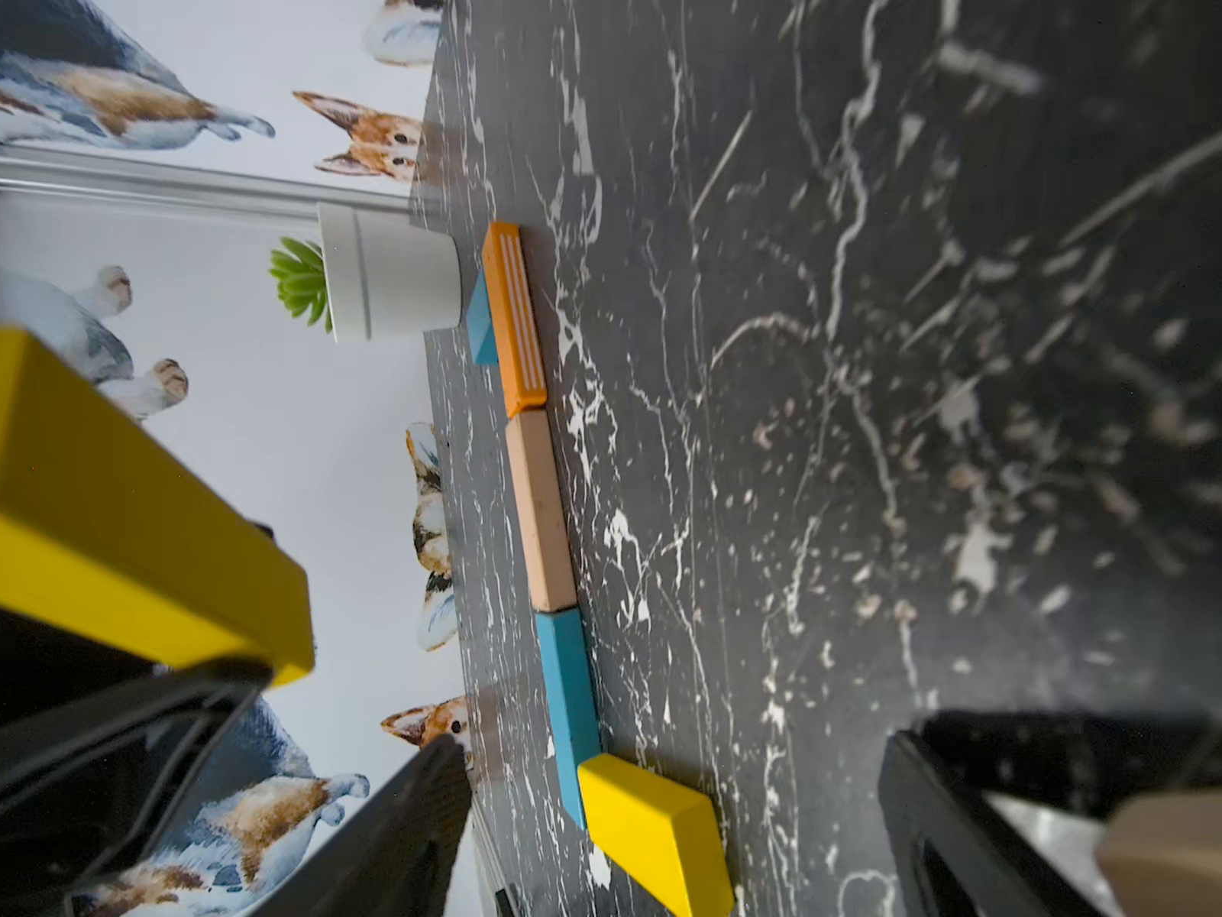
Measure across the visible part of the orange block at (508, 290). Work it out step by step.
Actual span: about 8.2 cm
Edges: (497, 221), (528, 409)
Span in the image = sqrt((528 - 497)^2 + (409 - 221)^2) = 191 px
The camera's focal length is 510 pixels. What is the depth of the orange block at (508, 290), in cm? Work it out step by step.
Depth = focal length * actual span / span in the image = 510 * 8.2 / 191 = 21.9 cm
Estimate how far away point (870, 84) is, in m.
0.082
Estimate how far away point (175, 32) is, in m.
0.398
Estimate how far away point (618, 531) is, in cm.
18.3
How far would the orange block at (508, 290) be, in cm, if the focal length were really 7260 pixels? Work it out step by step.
Depth = focal length * actual span / span in the image = 7260 * 8.2 / 191 = 311.7 cm
